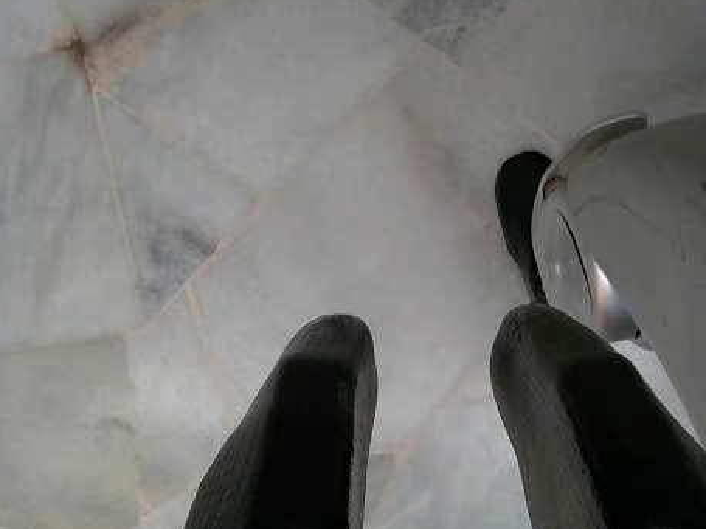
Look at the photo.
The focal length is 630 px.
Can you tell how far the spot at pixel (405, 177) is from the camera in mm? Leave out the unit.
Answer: 657
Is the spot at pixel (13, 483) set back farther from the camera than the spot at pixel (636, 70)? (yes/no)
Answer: Yes
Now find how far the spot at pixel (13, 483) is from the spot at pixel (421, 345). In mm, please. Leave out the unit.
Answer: 533
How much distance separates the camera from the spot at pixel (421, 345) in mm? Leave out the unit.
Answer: 667
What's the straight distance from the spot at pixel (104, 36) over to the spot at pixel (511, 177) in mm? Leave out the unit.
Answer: 461
